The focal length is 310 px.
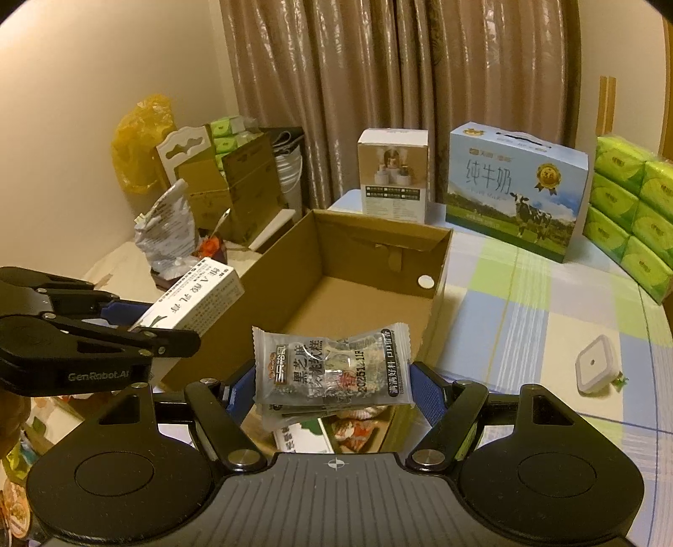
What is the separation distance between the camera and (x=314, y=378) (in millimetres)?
129

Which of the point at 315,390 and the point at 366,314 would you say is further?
the point at 366,314

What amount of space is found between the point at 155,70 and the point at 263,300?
1668 millimetres

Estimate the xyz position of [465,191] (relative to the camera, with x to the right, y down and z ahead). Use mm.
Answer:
(258, -198, 567)

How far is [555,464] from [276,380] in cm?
10.8

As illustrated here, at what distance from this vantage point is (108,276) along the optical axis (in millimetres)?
1194

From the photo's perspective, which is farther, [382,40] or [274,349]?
[382,40]

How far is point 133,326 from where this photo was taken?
19.1cm

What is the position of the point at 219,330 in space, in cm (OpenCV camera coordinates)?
(-12.8, 4.3, 33.3)

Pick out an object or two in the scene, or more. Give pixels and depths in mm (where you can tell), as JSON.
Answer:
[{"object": "clear snack packet", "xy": [332, 364]}, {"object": "cardboard box", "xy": [337, 303], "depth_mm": 492}, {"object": "small white square container", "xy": [595, 364], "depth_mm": 292}, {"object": "checked cloth", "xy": [526, 312], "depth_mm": 431}]

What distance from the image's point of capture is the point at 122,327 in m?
0.189

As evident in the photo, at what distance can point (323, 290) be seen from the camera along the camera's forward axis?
0.518 m

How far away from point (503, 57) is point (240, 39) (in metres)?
1.433

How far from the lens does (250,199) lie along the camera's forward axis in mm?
1249

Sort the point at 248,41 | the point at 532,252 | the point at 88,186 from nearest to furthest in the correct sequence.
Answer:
1. the point at 532,252
2. the point at 88,186
3. the point at 248,41

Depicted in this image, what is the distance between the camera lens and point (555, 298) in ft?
1.442

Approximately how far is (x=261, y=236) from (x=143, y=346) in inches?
48.74

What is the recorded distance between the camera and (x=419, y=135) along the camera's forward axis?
0.550 metres
